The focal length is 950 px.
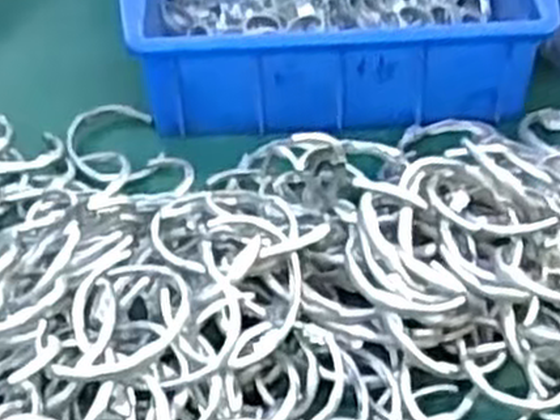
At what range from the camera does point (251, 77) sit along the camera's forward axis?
1.776 ft

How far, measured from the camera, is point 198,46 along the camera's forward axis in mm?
529

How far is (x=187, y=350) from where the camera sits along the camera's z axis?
1.269 feet

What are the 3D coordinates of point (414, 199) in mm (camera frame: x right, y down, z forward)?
(60, -5, 432)

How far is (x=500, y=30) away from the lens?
525mm

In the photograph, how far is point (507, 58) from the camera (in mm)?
535

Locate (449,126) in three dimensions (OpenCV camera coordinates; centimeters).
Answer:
(9.9, -4.9, 56.3)

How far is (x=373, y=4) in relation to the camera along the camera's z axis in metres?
0.618

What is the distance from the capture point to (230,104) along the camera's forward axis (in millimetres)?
552

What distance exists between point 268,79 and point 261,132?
0.114 ft

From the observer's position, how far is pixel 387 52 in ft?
1.748

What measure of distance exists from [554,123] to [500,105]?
0.035 metres

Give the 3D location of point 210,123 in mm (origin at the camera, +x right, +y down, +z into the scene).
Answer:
(-41, -50, 560)

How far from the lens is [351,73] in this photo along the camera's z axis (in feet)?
1.766

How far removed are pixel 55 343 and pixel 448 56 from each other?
277 millimetres

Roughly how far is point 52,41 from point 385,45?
26.2 cm
